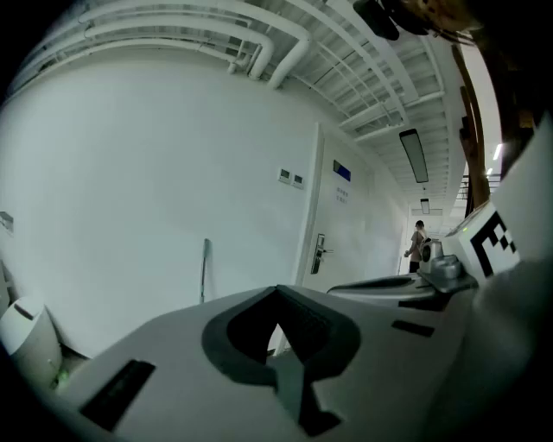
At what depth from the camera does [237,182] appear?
2.349 ft

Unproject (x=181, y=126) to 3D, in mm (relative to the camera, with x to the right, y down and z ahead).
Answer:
(-535, -531, 538)

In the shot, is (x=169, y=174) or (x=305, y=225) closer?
(x=169, y=174)

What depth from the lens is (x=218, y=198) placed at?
2.194 ft

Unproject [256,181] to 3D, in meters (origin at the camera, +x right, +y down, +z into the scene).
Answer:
(-0.123, -0.239, 0.769)

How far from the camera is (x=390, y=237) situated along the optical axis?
1984 mm

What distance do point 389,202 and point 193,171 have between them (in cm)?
281.3

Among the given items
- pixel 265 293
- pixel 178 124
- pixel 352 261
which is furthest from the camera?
pixel 352 261

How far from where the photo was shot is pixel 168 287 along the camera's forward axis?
0.532 m

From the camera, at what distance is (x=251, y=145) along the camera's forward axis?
2.444 ft

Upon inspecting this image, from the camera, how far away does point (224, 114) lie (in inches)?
25.50

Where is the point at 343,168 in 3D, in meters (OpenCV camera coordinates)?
(0.677, -0.528, 1.182)

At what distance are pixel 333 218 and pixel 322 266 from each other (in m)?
0.435

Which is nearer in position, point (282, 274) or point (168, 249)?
point (168, 249)

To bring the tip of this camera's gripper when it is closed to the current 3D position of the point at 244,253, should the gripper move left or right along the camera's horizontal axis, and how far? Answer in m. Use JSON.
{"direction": "left", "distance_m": 0.194}

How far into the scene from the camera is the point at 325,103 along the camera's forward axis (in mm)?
1093

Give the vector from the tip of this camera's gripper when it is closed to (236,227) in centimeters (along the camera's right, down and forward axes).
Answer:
(-23.5, -1.6, 61.1)

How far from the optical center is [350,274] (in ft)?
4.288

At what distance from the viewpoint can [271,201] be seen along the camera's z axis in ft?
2.700

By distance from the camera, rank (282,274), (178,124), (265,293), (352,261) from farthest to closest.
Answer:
(352,261), (282,274), (178,124), (265,293)

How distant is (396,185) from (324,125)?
2.470m

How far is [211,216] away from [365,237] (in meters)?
1.690

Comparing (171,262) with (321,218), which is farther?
(321,218)

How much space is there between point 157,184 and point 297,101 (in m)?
1.246

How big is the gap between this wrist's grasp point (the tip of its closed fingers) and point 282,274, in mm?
833

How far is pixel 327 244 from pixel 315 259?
0.180m

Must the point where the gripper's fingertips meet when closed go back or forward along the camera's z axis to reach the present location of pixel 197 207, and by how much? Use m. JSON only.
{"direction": "forward", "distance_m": 0.509}
